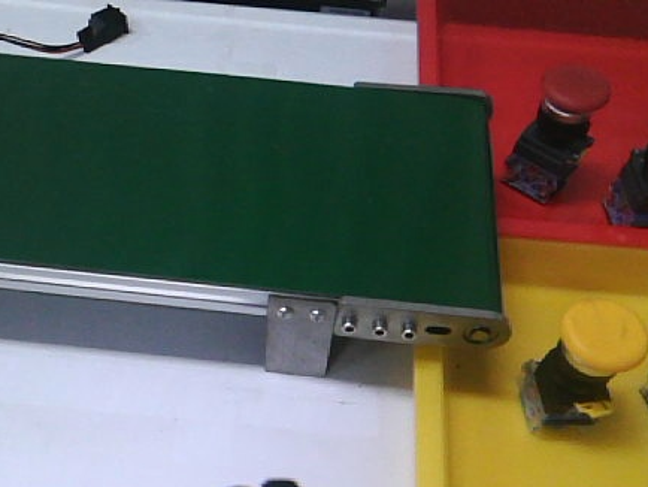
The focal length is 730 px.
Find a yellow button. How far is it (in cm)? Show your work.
Position in the image: (605, 336)
Edges: (562, 338), (647, 338)
Size in the image = 647 - 562 = 85 px
Real size ≈ 3.6 cm
Distance = focal length × real size / size in the image = 730 × 3.6 / 85 = 30.9 cm
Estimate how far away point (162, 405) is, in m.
0.392
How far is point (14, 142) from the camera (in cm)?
39.5
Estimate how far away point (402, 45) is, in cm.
55.8
